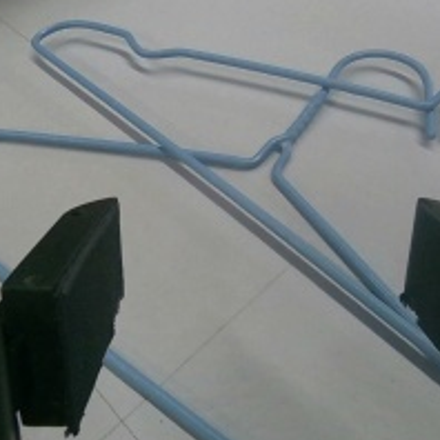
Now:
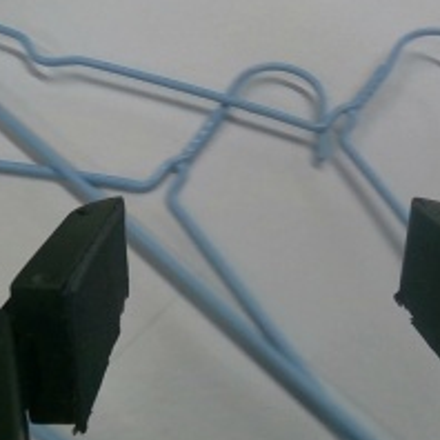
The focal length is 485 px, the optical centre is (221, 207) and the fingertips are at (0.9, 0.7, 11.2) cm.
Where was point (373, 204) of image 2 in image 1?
out of view
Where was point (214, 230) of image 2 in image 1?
[322, 203]
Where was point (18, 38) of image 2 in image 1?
[122, 36]
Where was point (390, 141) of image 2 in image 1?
out of view
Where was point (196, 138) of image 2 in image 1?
[298, 120]
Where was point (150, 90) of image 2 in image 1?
[250, 78]
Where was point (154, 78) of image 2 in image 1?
[254, 66]
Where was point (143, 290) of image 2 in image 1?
[251, 261]
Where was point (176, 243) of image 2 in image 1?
[284, 216]
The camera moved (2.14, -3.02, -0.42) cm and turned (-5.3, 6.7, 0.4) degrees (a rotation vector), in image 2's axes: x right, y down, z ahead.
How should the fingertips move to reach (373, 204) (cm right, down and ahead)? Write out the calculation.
Match in image 1: out of view, so can't triangulate
Depth by eye ~ 21.7 cm
Right of the camera = (x - centre x) * depth / focal length = (373 - 221) * 21.7 / 485 = 6.8 cm
Down from the camera = (y - centre y) * depth / focal length = (204 - 207) * 21.7 / 485 = -0.1 cm
From the fingertips = (right, down, depth) - fingertips = (6.8, -0.1, 21.7) - (0.9, 0.7, 11.2) = (5.9, -0.8, 10.5) cm
Would the fingertips close on that exact spot? no
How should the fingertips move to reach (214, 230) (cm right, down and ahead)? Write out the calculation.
Match in image 1: (322, 203)
Lens distortion: small
Without the rotation = (322, 203) rotated by (5.3, -6.7, -0.4) degrees = (264, 158)
Disparity in y = 158 - 230 = -72 px
Pixels from centre = 158 - 207 = -49 px
Depth = (focal length * move down - pixels from centre * move ahead) / disparity = (485 * (-3.02) - (-49) * (-0.42)) / (-72) = (-1464.7 - 20.58) / (-72) = -1485.28 / (-72) = 20.6 cm
Right of the camera = (x - centre x) * depth / focal length = (214 - 221) * 20.6 / 485 = -0.3 cm
Down from the camera = (y - centre y) * depth / focal length = (230 - 207) * 20.6 / 485 = 1.0 cm
From the fingertips = (right, down, depth) - fingertips = (-0.3, 1.0, 20.6) - (0.9, 0.7, 11.2) = (-1.2, 0.3, 9.4) cm
Would the fingertips close on that exact spot? no
